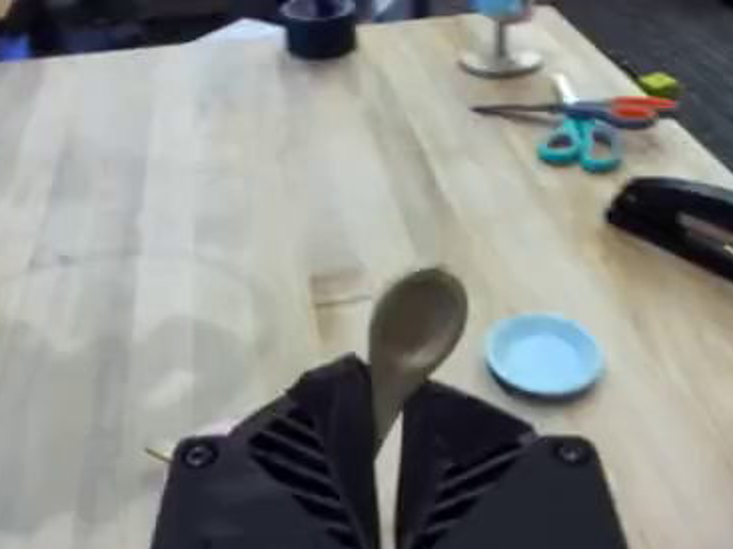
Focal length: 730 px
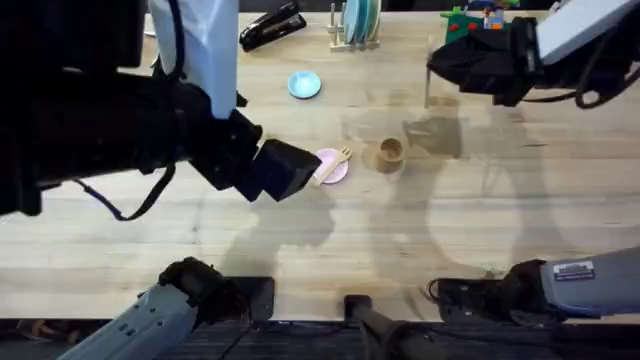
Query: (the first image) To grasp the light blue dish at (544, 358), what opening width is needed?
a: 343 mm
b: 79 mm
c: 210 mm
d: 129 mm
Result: b: 79 mm
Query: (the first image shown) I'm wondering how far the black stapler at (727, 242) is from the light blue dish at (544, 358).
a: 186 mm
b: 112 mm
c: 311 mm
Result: a: 186 mm
